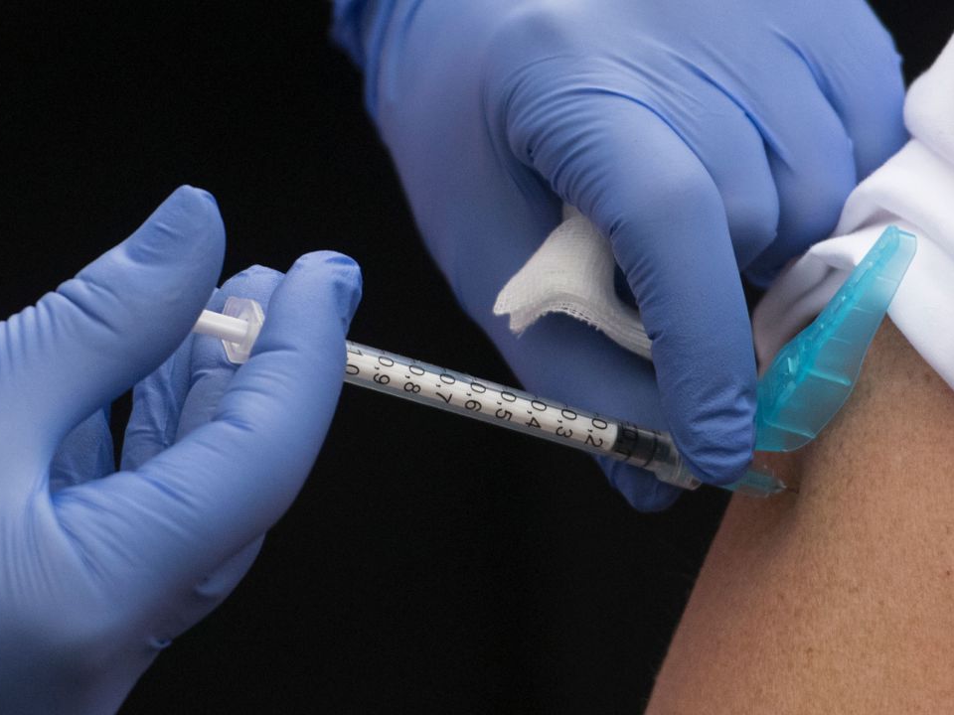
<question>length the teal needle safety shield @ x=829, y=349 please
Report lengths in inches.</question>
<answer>1.8 inches end to end.</answer>
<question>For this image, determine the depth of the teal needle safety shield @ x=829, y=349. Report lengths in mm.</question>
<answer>Estimated at 255 millimetres.</answer>
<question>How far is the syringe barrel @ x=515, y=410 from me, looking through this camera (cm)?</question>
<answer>Depth: 27.2 centimetres.</answer>
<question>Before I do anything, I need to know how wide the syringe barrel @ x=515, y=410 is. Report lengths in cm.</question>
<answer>About 0.7 centimetres.</answer>
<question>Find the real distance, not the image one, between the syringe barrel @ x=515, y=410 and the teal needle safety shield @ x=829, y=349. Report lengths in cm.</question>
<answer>Somewhere around 5.8 centimetres.</answer>
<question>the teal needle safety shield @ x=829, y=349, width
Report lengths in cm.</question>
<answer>I'd say 1.2 centimetres.</answer>
